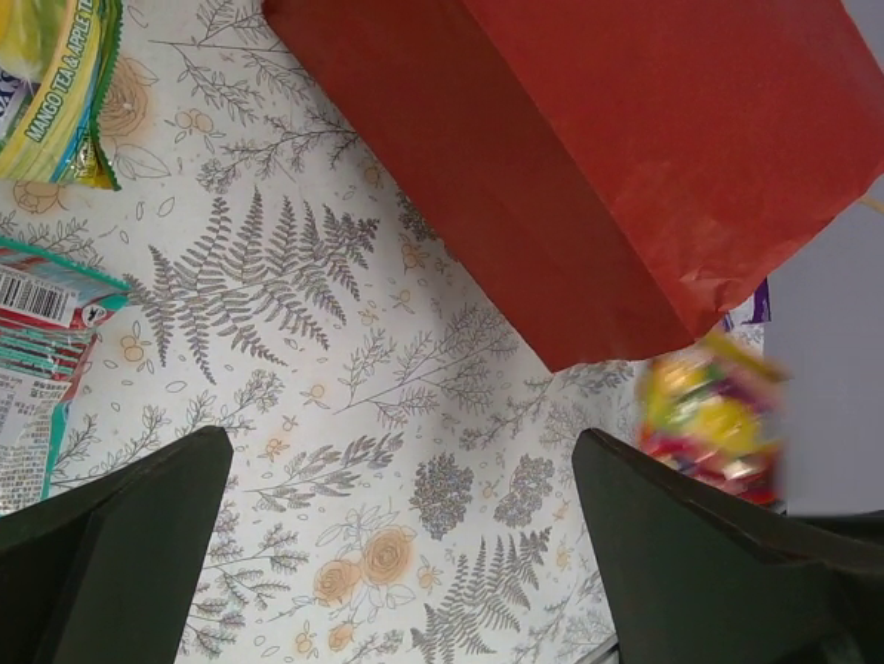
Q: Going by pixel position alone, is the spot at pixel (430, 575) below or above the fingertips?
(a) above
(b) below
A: b
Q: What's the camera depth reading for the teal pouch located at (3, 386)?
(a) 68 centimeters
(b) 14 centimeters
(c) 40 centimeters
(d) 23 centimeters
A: d
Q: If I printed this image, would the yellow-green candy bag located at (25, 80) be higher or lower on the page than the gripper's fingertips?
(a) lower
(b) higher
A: b
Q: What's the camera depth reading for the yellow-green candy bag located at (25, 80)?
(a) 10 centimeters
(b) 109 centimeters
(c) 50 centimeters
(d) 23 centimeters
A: d
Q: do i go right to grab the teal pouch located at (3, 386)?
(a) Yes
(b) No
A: b
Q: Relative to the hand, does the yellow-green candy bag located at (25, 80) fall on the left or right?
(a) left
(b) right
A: a
